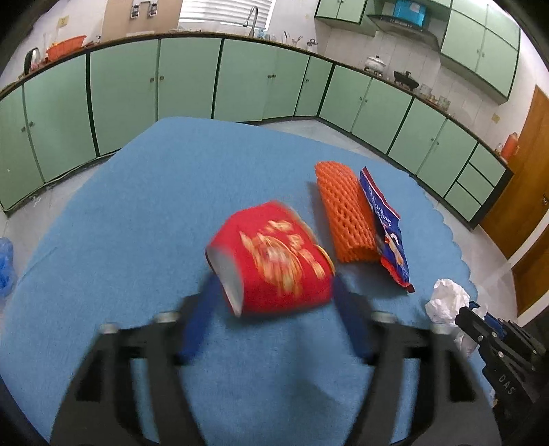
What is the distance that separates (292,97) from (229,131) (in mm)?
1777

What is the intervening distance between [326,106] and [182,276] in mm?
2458

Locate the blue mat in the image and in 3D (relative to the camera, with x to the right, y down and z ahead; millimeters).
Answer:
(137, 222), at (-132, -2, 169)

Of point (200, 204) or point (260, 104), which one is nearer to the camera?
point (200, 204)

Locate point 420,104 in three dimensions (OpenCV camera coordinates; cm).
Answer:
(130.1, -109.1, 134.0)

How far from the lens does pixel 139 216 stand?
0.572 feet

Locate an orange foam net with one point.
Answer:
(346, 220)

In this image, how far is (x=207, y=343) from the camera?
11.7 cm

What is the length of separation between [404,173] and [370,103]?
185.1 cm

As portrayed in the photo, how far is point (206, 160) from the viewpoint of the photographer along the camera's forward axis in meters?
0.261

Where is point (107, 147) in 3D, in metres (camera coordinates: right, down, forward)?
(-1.047, -0.481, 0.925)

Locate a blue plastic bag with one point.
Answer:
(5, 267)

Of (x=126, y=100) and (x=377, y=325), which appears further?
(x=126, y=100)

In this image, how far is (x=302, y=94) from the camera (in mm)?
1807

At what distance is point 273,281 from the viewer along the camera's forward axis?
113mm

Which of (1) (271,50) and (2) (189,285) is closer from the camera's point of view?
(2) (189,285)

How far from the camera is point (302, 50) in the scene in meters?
1.388

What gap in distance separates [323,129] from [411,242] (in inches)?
82.22

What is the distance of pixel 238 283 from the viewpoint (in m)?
0.109

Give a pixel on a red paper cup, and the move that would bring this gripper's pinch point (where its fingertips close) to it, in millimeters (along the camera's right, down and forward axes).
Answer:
(275, 260), offset (-1, -15, -14)

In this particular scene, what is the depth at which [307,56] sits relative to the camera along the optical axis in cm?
147.1
